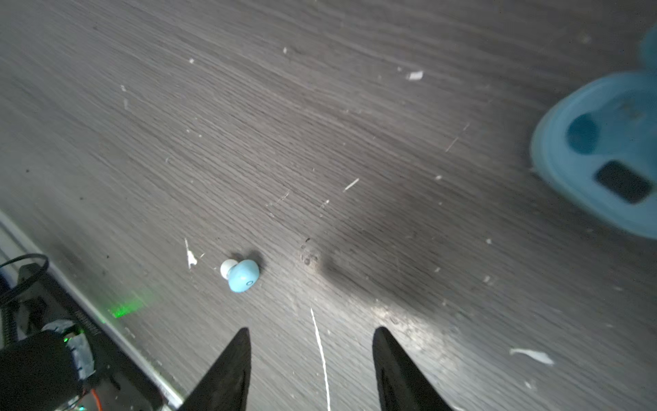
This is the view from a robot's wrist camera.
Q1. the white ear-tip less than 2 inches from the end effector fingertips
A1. no

